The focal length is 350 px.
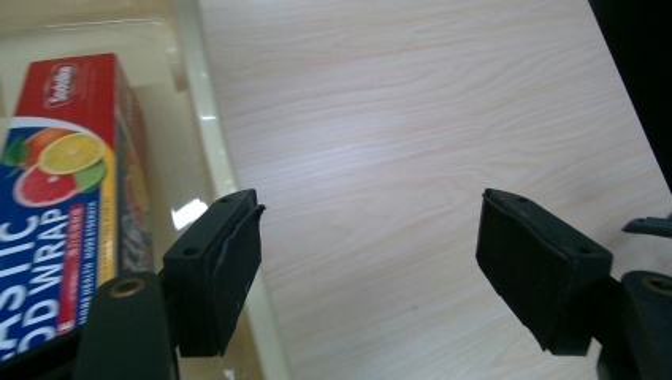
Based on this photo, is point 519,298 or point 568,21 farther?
point 568,21

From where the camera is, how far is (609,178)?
1.366 feet

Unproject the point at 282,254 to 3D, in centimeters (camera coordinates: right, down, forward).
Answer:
(-4.6, 5.5, 29.9)

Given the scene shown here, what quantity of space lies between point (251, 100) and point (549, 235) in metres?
0.283

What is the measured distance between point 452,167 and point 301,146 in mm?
160

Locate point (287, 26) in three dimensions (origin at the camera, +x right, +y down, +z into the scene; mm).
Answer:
(-47, -161, 335)

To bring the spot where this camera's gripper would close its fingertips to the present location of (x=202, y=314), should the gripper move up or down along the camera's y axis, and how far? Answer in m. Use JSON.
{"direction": "down", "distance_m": 0.018}

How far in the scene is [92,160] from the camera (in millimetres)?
175

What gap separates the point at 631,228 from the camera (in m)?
0.346

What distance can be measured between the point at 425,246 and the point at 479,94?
18.6 cm

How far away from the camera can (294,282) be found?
297 mm

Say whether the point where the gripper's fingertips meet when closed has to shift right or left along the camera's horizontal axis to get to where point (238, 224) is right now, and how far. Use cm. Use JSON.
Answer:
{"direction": "left", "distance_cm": 3.4}

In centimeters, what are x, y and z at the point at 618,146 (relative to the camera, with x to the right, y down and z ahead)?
(35.6, -5.5, 42.9)

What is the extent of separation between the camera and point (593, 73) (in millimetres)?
439

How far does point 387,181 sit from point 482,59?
19.5 cm

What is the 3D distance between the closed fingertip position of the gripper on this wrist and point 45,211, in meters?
0.146

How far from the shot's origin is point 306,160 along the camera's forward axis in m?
0.318

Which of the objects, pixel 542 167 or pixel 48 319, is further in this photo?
pixel 542 167

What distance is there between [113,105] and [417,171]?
0.261 metres

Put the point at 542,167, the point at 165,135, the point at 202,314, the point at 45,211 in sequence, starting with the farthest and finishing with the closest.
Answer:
the point at 542,167 > the point at 165,135 > the point at 45,211 > the point at 202,314

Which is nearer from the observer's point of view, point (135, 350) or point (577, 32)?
point (135, 350)

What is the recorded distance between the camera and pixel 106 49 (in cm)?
28.5

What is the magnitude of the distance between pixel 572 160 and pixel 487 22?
0.193 m

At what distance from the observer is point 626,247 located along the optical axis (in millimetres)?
405

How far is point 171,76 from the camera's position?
11.66 inches

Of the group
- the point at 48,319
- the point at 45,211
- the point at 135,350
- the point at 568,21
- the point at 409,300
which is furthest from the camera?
the point at 568,21

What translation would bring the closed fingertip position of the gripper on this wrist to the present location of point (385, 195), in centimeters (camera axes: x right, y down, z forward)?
(3.9, -0.2, 22.1)
